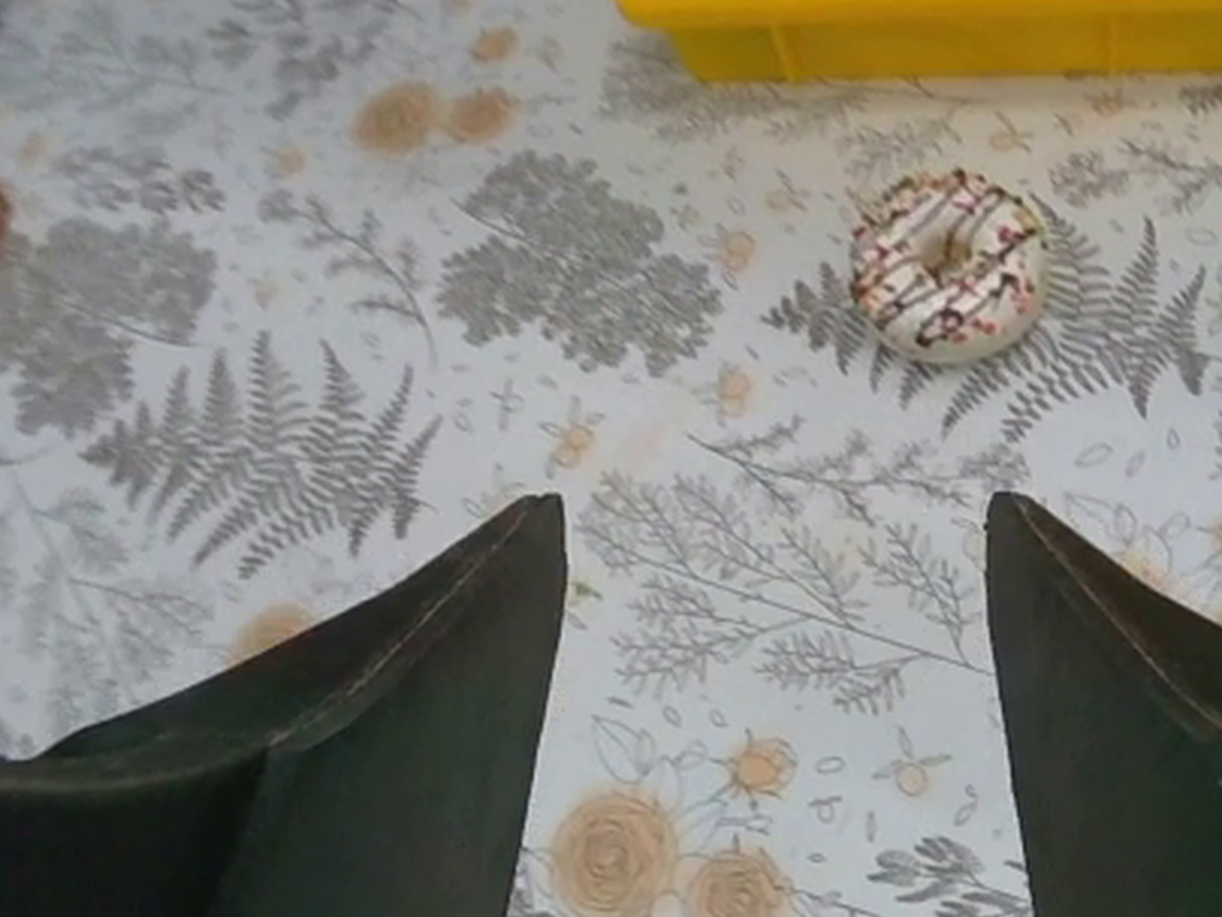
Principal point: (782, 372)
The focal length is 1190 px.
Q1. camera frame is x right, y up, z backward. where is the white donut, in inches?
A1. (2.3, 1.6, -15.8)

